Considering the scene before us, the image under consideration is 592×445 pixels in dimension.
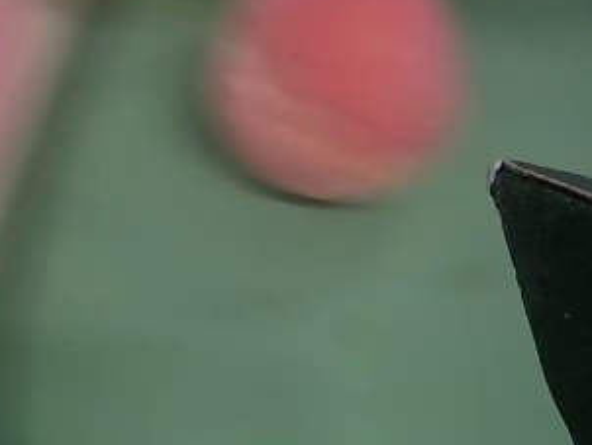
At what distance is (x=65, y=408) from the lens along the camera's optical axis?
195mm

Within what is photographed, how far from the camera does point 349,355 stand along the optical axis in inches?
8.23

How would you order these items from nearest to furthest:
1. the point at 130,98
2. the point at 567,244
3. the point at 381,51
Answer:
the point at 567,244
the point at 381,51
the point at 130,98

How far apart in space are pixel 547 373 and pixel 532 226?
17 millimetres

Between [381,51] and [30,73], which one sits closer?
[381,51]

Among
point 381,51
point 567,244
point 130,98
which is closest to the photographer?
point 567,244

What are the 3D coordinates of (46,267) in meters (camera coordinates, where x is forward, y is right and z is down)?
(0.215, -0.071, 0.013)

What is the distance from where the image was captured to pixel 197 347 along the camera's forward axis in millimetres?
207

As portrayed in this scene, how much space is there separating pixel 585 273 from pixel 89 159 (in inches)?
6.98

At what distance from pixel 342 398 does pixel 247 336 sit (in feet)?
0.094

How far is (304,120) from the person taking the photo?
207mm

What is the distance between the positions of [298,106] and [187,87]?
0.204ft

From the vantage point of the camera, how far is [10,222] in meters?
0.222

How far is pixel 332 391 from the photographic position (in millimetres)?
203

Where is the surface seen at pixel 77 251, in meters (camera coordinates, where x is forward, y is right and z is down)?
(0.219, -0.063, 0.009)

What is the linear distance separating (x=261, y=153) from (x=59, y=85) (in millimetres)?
81

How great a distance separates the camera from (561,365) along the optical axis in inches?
3.64

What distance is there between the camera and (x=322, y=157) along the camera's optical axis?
0.701ft

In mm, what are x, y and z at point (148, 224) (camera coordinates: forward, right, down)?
(226, -44, 1)

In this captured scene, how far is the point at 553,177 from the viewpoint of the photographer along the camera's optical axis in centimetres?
9.5

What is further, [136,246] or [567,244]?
[136,246]
